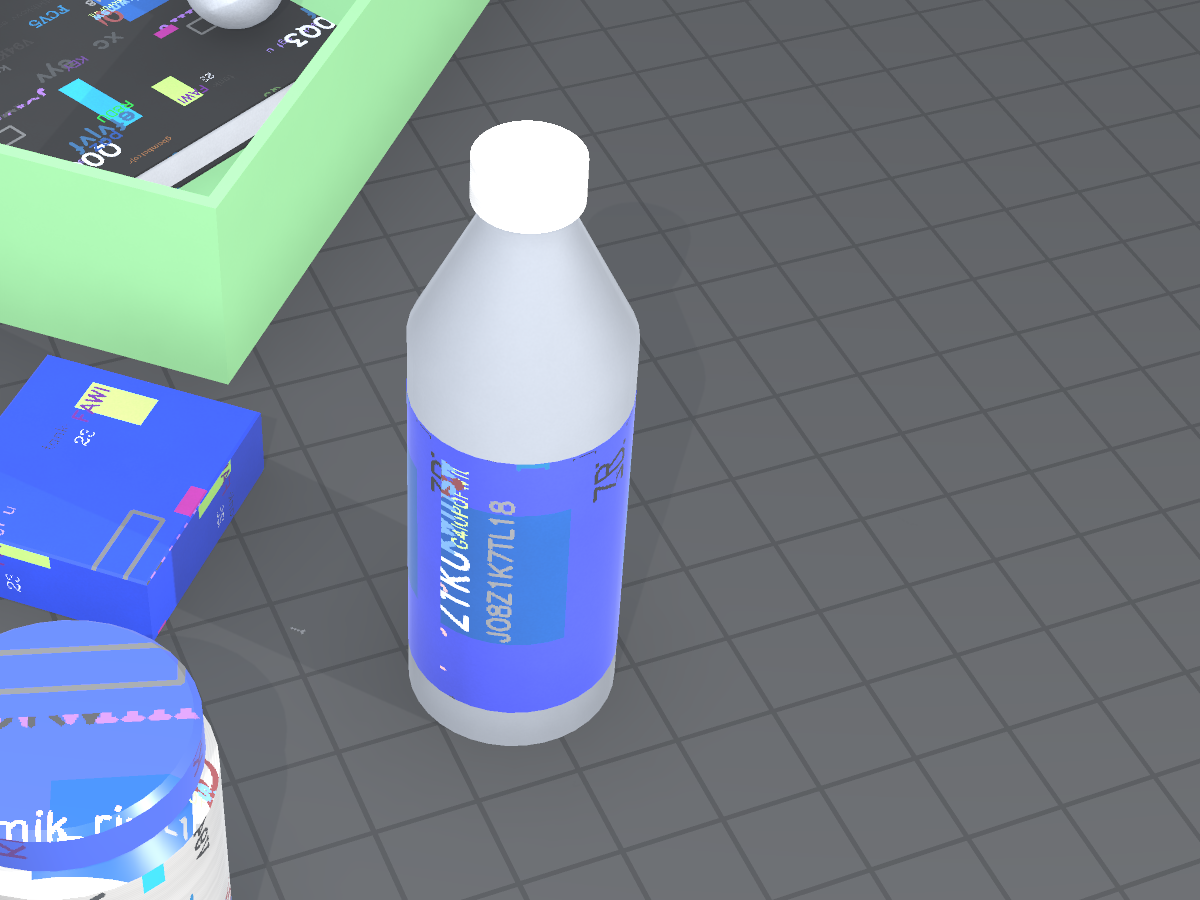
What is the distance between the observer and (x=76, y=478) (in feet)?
2.579

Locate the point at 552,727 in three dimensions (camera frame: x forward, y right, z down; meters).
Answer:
(0.750, -0.014, 0.082)

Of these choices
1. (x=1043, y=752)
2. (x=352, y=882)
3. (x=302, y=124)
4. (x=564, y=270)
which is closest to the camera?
(x=564, y=270)

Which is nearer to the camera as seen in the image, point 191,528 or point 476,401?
point 476,401

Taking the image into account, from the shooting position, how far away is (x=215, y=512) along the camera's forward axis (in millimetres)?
796

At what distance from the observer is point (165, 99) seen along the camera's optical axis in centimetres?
94.2

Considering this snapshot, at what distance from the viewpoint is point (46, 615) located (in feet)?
2.559

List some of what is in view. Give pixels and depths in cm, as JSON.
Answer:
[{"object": "bottle", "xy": [519, 452], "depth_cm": 66.9}]

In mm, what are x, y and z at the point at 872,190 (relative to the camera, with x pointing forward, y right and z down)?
(955, 102, -97)

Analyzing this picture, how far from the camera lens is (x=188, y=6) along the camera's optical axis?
98.6cm

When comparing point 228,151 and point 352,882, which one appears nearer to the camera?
point 352,882

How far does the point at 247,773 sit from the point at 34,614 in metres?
0.093

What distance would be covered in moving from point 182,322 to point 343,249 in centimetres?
8.7

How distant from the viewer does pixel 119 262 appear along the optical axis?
83.9 centimetres

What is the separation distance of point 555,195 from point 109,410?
23.3 centimetres

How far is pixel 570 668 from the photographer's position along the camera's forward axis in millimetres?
735

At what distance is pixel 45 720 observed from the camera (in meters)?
0.615

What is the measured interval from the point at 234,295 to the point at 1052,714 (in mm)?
298
